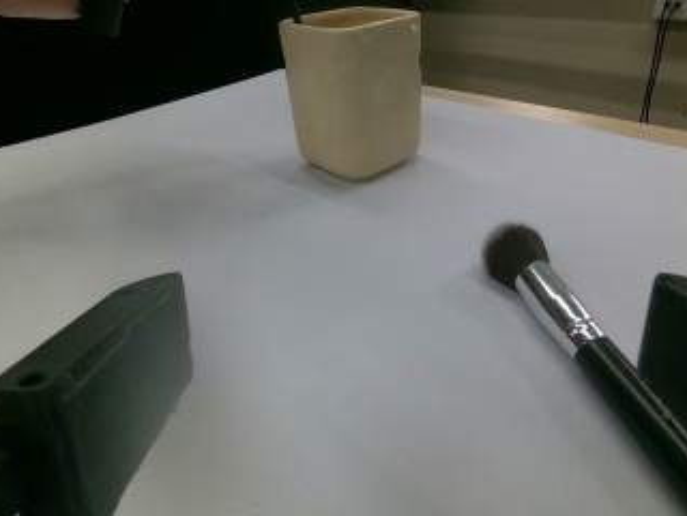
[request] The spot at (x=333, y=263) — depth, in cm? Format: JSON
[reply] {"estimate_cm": 27.2}
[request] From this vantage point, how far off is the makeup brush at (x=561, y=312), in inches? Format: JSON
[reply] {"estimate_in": 7.7}
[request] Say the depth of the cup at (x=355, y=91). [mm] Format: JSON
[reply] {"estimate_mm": 311}
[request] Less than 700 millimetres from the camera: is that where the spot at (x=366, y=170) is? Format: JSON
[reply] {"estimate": true}
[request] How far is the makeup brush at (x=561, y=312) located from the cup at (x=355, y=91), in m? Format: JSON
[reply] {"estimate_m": 0.197}
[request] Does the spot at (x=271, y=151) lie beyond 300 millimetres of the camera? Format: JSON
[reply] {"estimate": true}
